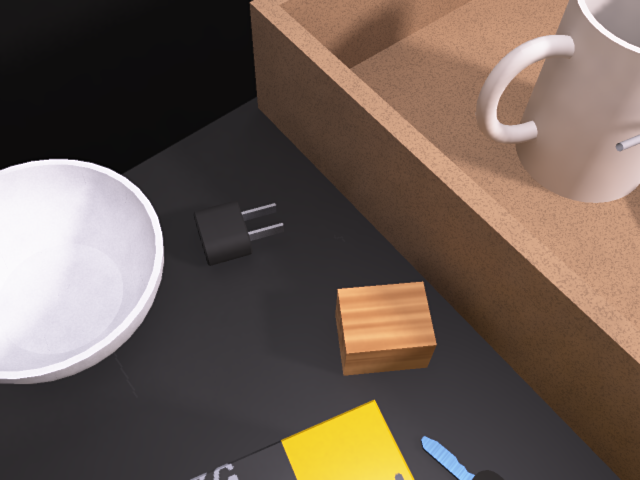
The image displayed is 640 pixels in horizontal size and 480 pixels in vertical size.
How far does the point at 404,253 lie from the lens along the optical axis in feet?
1.13

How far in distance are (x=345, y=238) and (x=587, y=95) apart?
0.13 metres

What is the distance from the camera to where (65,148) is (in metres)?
0.66

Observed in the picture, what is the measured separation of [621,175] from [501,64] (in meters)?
0.09

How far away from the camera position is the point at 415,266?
1.127ft

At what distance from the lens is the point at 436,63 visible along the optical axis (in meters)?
0.42

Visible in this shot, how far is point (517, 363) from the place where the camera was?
0.31 m

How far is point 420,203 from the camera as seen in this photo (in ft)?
1.00

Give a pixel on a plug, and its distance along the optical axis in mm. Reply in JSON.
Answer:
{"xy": [230, 230], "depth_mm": 334}

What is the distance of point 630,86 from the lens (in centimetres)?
29.5

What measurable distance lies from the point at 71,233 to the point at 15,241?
26 millimetres

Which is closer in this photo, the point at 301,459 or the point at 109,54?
the point at 301,459

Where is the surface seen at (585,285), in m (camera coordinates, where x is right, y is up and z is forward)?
(0.100, -0.017, 0.256)

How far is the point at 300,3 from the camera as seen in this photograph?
1.130 feet

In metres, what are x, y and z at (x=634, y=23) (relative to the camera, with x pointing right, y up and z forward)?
(0.160, 0.110, 0.347)

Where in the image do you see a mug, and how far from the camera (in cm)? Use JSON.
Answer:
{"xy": [576, 102], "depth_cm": 31.9}

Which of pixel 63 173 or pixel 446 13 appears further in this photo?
pixel 446 13

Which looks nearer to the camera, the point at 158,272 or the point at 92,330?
the point at 158,272

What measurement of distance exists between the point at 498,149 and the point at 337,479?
8.93 inches
